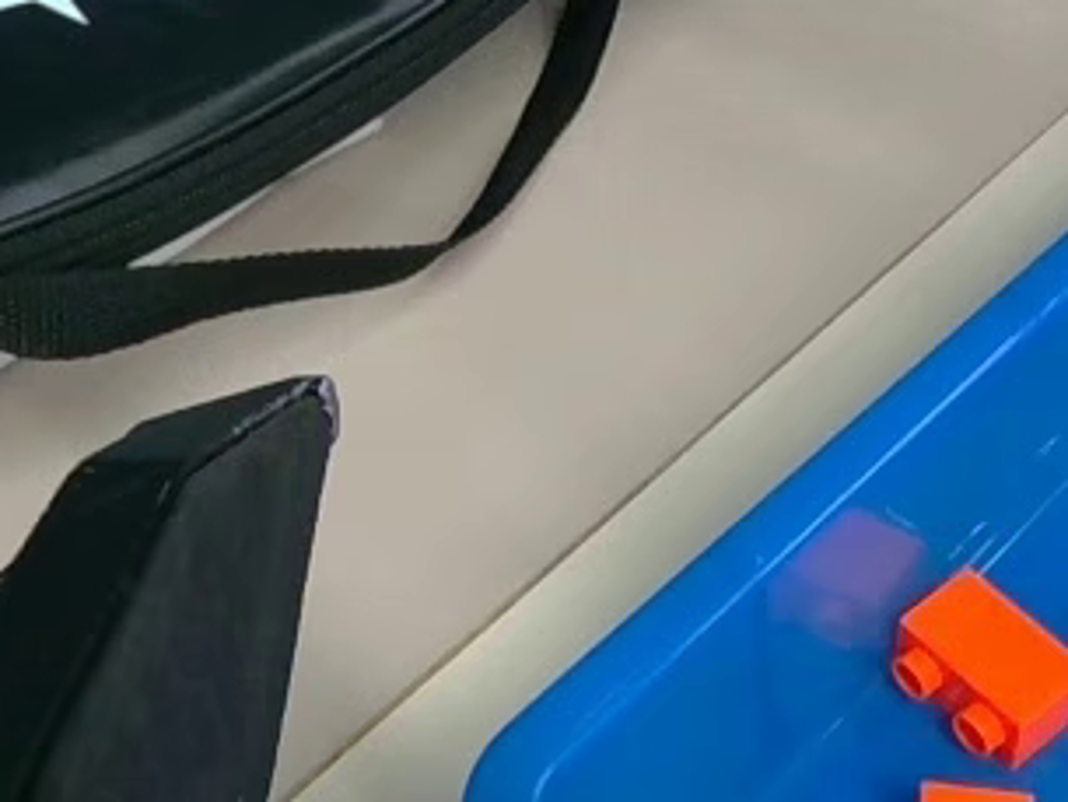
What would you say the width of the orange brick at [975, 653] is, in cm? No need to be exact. About 2 centimetres.
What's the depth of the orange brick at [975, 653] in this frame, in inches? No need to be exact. The depth is 9 inches.
